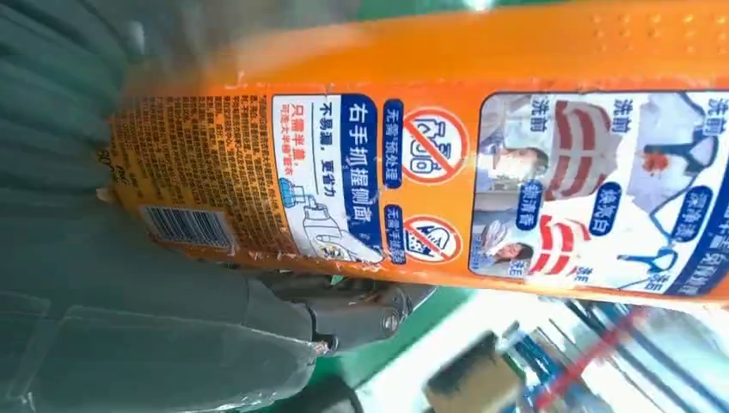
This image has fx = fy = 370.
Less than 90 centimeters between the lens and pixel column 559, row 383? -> Nope
